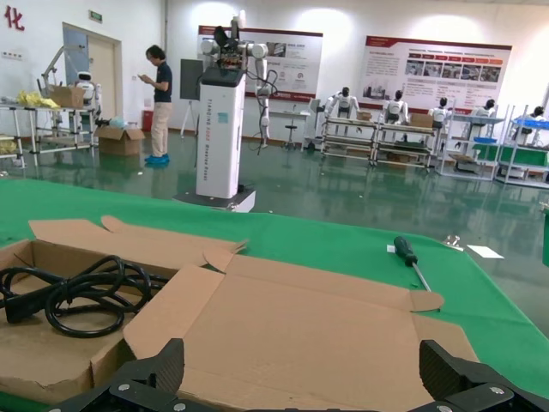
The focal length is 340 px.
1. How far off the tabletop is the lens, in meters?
approx. 0.266m
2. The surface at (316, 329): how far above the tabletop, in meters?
approx. 0.047m
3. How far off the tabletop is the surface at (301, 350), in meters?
approx. 0.045m
